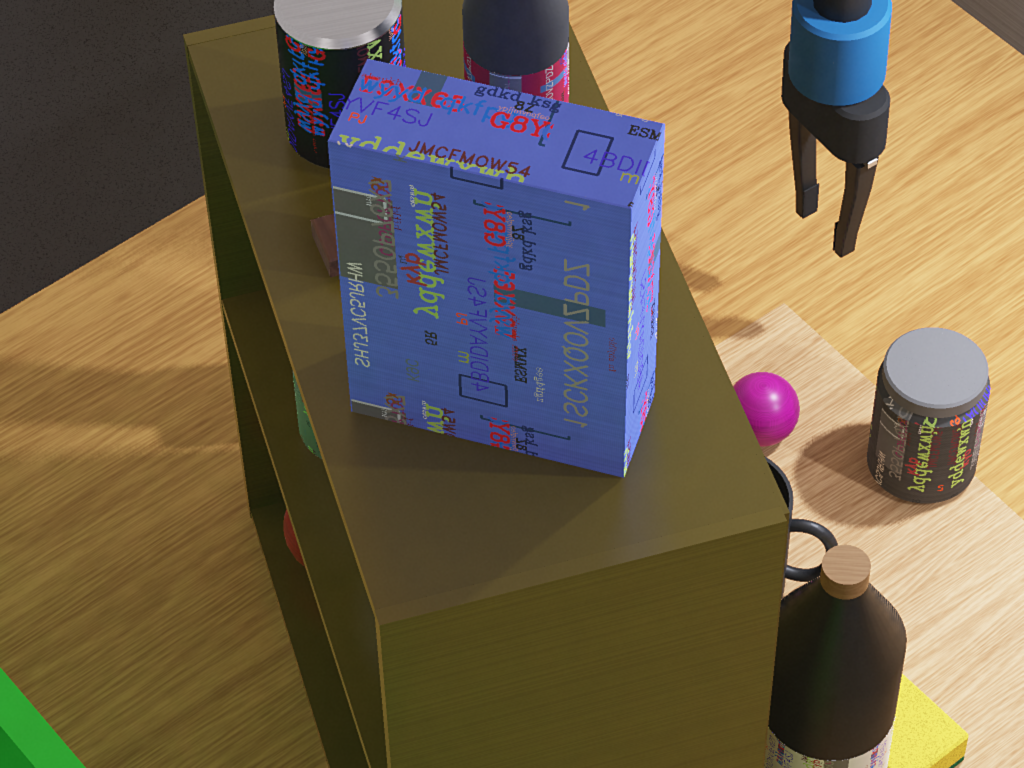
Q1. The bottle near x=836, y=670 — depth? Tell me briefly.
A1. Estimated at 1.86 metres.

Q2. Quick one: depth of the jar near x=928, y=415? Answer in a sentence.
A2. The camera is 2.16 metres from the jar near x=928, y=415.

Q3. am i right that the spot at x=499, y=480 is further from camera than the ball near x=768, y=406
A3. No.

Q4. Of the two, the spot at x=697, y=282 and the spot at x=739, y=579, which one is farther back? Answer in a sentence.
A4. The spot at x=697, y=282 lies farther out.

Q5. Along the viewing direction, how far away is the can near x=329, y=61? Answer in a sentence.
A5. The camera is 1.71 metres from the can near x=329, y=61.

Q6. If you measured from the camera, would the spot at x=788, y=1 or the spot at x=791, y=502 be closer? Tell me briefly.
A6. The spot at x=791, y=502, by the look of it.

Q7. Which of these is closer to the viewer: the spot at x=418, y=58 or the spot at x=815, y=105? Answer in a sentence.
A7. The spot at x=418, y=58 is closest.

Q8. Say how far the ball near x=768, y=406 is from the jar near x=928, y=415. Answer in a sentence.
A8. I'd say 0.13 metres.

